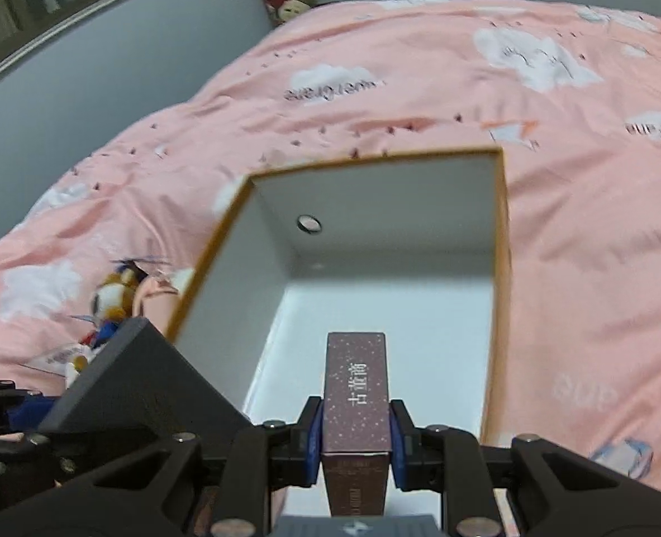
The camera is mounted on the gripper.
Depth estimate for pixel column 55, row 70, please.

119.9 cm

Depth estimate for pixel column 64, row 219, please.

53.1 cm

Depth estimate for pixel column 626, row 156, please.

35.4 cm

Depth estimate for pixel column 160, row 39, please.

155.7 cm

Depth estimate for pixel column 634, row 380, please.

22.5 cm

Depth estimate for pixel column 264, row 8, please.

201.7 cm

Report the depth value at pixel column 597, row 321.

26.6 cm

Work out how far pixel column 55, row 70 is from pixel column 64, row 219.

115.3 cm

